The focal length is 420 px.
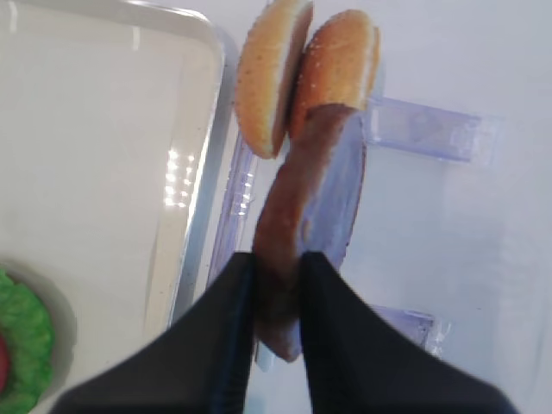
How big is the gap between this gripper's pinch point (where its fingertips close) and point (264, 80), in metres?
0.12

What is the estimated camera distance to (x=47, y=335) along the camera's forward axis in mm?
290

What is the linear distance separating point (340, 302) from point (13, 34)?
1.059 feet

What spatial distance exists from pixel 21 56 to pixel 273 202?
0.914 feet

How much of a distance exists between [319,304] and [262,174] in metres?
0.22

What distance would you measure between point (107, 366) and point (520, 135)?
0.34m

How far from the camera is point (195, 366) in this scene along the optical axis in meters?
0.07

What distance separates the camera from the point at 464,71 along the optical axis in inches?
11.63

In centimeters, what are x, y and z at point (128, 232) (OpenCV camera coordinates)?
(-10.9, 2.8, 30.7)

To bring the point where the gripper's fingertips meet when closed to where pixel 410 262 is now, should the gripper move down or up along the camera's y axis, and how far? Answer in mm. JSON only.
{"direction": "down", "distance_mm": 25}

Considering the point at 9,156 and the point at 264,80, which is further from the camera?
the point at 9,156

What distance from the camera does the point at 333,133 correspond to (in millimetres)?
126

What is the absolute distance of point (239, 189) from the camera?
307mm

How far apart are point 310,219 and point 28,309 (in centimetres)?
26.3

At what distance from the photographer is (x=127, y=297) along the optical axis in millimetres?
310

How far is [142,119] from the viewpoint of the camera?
0.30 m

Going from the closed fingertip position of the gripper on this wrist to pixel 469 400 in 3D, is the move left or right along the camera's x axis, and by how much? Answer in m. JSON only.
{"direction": "right", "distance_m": 0.024}

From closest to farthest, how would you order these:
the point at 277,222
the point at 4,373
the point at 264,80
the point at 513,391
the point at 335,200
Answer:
the point at 277,222, the point at 335,200, the point at 264,80, the point at 4,373, the point at 513,391

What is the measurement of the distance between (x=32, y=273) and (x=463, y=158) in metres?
0.32

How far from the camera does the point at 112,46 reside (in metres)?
0.30

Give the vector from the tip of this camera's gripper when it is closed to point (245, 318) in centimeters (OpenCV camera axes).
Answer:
(-0.7, 0.4, -2.4)

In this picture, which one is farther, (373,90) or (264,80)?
(373,90)

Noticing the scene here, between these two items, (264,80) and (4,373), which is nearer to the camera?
(264,80)

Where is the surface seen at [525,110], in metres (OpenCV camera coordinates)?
(0.172, -0.058, 0.296)

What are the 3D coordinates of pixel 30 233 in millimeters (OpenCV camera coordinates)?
(-180, 29, 309)

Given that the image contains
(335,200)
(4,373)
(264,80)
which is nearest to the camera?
(335,200)

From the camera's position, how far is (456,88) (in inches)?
11.66
